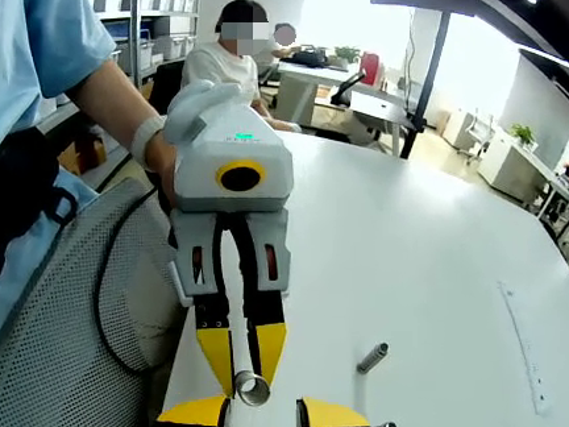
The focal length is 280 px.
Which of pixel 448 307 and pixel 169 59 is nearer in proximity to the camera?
pixel 448 307

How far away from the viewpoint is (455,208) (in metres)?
0.638

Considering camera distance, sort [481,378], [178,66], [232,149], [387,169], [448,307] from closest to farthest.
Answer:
[232,149] → [481,378] → [448,307] → [387,169] → [178,66]

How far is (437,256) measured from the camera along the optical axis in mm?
470

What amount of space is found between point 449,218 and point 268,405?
1.903 feet

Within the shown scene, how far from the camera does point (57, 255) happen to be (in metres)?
0.182

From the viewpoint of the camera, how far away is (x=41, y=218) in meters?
0.164

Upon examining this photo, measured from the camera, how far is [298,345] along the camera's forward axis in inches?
11.45

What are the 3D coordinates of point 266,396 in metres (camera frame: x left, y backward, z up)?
(0.009, -0.147, -0.113)

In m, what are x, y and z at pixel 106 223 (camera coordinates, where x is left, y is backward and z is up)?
(0.176, -0.238, -0.003)

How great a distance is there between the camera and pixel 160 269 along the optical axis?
0.301m

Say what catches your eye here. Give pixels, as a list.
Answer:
- person [244,56]

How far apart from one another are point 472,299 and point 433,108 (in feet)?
14.999

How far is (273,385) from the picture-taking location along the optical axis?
24.9 centimetres

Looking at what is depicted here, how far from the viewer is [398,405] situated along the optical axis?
247 millimetres

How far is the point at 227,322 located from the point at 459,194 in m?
0.800

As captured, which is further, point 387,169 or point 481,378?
point 387,169

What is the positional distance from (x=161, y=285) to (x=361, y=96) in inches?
40.81
